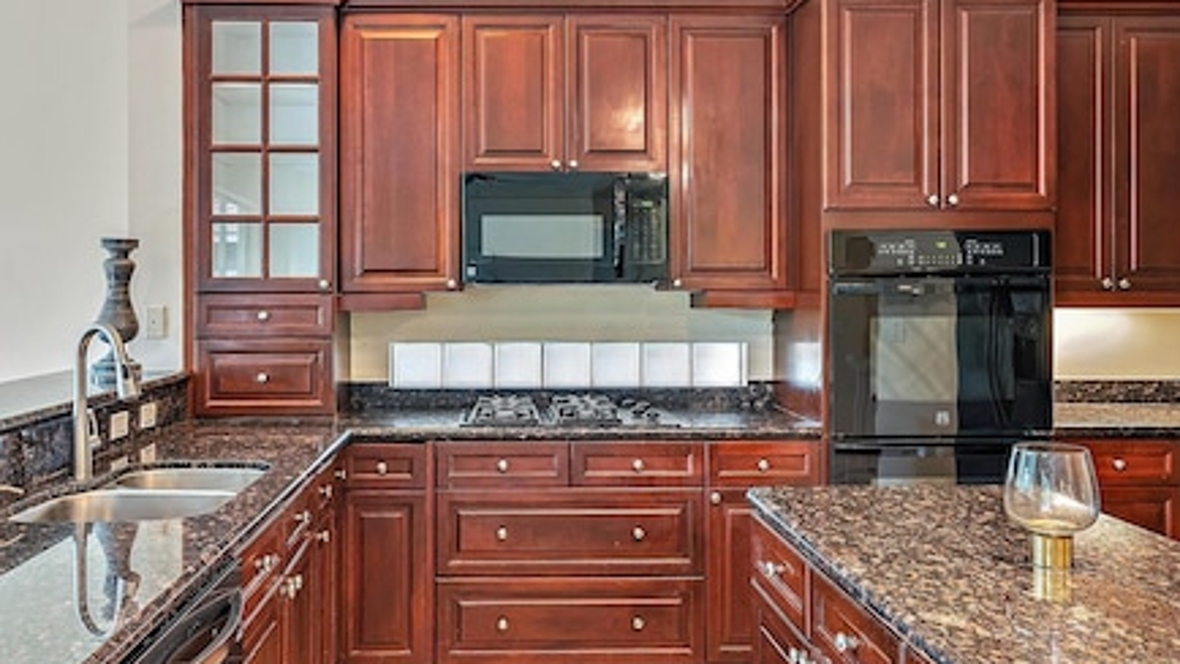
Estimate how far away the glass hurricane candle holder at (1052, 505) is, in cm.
151.3
